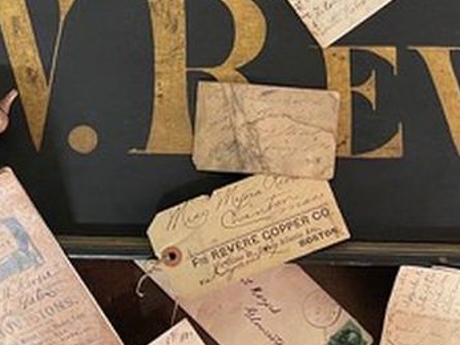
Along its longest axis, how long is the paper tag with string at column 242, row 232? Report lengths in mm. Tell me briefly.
118 millimetres end to end.

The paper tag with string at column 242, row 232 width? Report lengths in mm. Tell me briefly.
Best guess: 56 millimetres.

